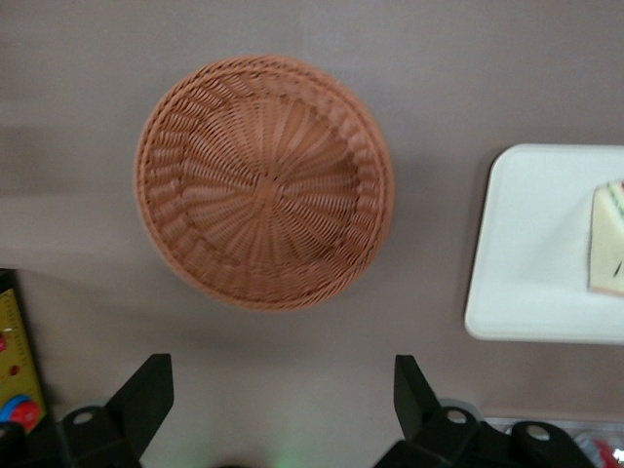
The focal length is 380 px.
<question>Work out how much the end effector should move sideways and vertically to point at the basket at pixel [263, 180].</question>
<answer>Roughly 0.048 m to the left and 0.072 m up.</answer>
<question>The basket at pixel [263, 180]: how far in front of the fingers, along the direction the hand points?</question>
<answer>The basket at pixel [263, 180] is 0.314 m ahead.</answer>
